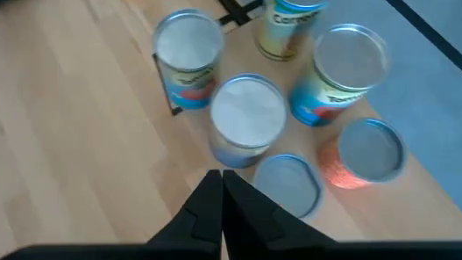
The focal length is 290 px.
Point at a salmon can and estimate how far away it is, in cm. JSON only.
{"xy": [363, 155], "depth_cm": 27.0}
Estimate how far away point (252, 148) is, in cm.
24.2
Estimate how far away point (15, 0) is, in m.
0.61
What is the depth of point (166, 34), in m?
0.27
